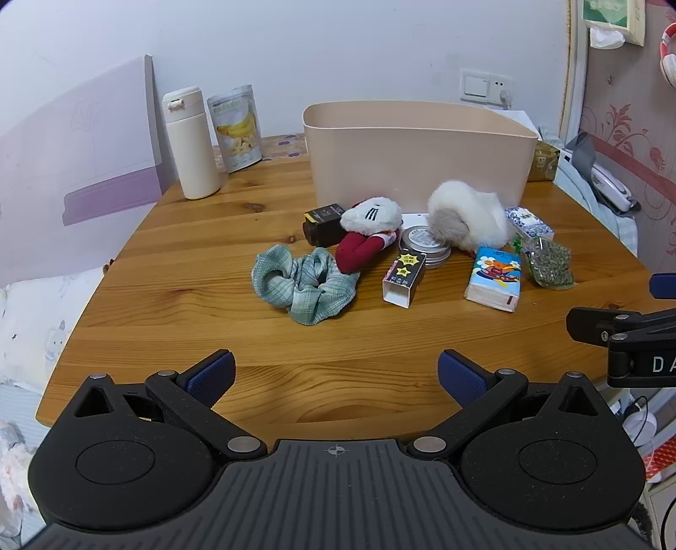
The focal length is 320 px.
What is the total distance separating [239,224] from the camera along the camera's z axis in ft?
1.269

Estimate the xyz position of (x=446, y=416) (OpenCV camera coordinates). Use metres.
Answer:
(0.072, 0.091, 0.184)

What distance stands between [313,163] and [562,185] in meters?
0.497

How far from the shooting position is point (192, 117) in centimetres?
38.0

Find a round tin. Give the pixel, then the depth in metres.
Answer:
[425, 248], 0.294 metres

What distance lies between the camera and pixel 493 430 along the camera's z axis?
2.37 inches

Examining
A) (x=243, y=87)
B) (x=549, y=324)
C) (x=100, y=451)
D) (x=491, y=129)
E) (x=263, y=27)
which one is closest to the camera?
(x=100, y=451)

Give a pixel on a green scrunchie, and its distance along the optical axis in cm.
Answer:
[302, 286], 27.3 cm

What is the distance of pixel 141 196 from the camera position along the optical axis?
0.661m

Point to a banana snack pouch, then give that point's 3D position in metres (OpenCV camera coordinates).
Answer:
[237, 129], at (-0.182, -0.270, 0.513)

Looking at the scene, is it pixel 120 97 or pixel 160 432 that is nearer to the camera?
pixel 160 432

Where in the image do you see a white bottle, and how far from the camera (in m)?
(190, 144), 0.404 m

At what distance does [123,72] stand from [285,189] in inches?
22.48

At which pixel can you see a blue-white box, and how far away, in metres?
(530, 222), 0.325 metres

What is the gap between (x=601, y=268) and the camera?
0.286 m

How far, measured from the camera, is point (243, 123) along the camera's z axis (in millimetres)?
521

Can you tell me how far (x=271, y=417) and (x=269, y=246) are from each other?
0.202 metres

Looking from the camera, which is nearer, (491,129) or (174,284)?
(174,284)

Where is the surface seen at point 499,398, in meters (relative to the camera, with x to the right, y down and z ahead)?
(0.046, 0.034, 0.076)

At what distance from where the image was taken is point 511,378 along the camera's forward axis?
8.6 centimetres

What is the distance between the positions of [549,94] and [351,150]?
85.1 centimetres

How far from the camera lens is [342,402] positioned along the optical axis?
0.199 meters

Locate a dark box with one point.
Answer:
[323, 224]
